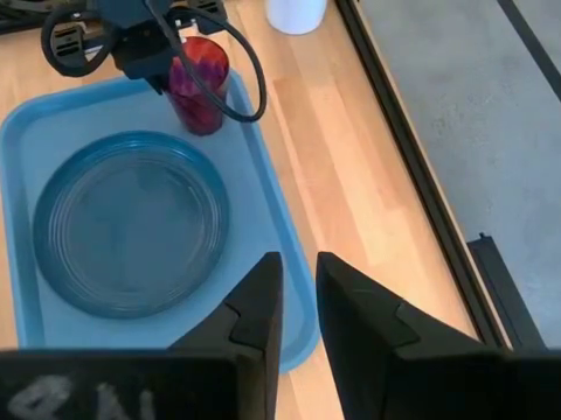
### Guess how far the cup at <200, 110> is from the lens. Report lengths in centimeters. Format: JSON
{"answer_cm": 49.9}

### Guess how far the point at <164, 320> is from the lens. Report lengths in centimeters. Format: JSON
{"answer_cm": 47.5}

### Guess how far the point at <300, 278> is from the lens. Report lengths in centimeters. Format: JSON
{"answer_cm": 49.6}

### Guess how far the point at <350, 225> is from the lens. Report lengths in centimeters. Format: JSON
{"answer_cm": 53.7}

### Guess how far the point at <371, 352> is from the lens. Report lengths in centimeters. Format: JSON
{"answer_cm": 6.1}

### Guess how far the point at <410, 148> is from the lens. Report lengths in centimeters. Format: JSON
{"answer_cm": 56.8}

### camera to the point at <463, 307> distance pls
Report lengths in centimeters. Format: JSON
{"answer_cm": 51.2}

